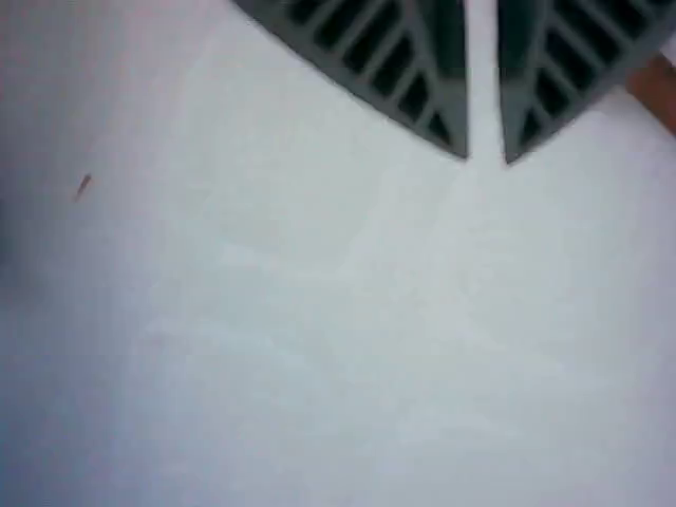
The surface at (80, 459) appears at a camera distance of 0.204 m.
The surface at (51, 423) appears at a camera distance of 0.204 m.
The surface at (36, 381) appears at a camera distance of 0.206 m.
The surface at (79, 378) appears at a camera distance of 0.208 m.
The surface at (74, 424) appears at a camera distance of 0.206 m.
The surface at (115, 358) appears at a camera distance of 0.211 m.
